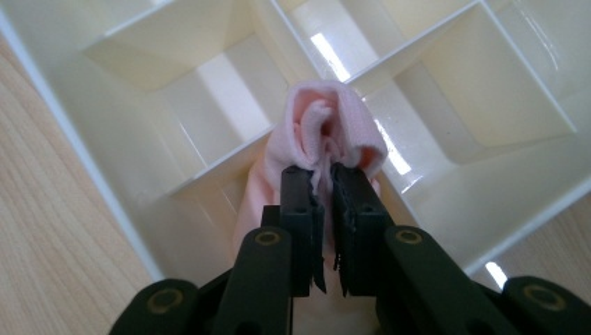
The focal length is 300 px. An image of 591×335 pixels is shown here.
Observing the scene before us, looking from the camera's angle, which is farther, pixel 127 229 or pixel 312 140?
pixel 312 140

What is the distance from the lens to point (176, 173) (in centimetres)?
13.3

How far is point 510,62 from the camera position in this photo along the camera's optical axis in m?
0.11

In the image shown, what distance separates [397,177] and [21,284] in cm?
18.5

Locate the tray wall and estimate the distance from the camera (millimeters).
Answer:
[85, 155], 68 millimeters

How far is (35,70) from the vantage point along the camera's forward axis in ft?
0.23

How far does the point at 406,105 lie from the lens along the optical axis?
0.15m

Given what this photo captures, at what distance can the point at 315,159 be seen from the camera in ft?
0.30

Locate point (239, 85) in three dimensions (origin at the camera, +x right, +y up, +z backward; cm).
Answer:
(-2.8, 4.0, -15.0)

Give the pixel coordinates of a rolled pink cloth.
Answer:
(328, 129)

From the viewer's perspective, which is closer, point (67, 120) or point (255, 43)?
point (67, 120)

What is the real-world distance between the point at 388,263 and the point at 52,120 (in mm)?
168

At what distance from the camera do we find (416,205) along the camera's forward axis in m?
0.15

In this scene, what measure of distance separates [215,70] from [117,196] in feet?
0.32

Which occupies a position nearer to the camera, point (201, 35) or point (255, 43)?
point (201, 35)

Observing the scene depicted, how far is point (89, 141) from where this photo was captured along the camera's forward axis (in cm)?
7.2

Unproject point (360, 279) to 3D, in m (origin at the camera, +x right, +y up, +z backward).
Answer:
(0.016, -0.028, -0.074)

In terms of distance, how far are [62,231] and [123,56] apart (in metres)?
0.09

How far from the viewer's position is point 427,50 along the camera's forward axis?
144 mm
